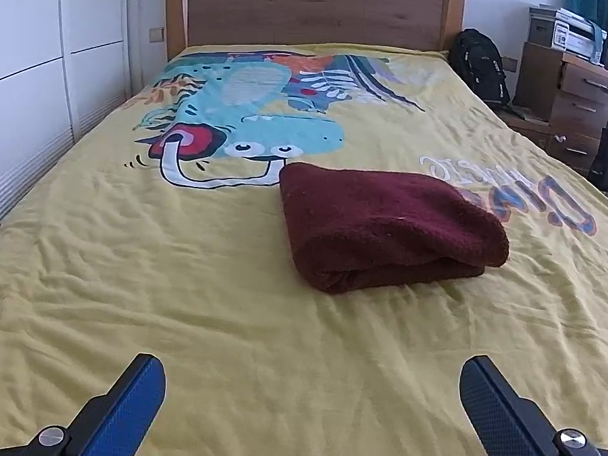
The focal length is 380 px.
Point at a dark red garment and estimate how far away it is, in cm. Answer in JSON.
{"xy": [386, 225], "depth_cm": 41.1}
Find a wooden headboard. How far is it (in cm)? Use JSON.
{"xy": [314, 10], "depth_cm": 160.8}
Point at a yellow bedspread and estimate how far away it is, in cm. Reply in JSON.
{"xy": [186, 304], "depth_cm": 40.7}
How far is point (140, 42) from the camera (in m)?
1.691
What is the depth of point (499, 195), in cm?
65.0
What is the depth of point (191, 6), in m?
1.563
